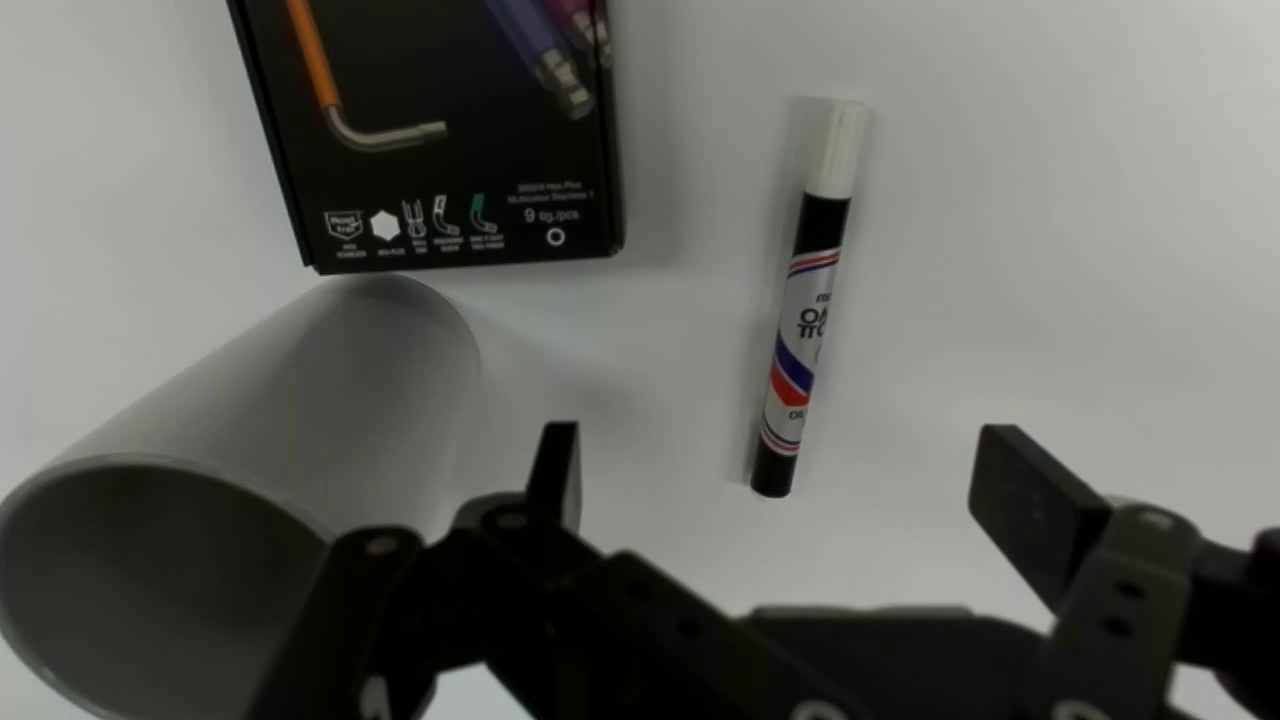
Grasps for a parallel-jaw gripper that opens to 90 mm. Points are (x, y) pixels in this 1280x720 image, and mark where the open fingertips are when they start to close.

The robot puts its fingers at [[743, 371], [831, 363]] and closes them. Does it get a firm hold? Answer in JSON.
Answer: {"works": true}

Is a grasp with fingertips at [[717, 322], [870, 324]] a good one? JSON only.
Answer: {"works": true}

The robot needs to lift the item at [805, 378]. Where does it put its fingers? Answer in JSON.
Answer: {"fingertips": [[746, 308], [850, 317]]}

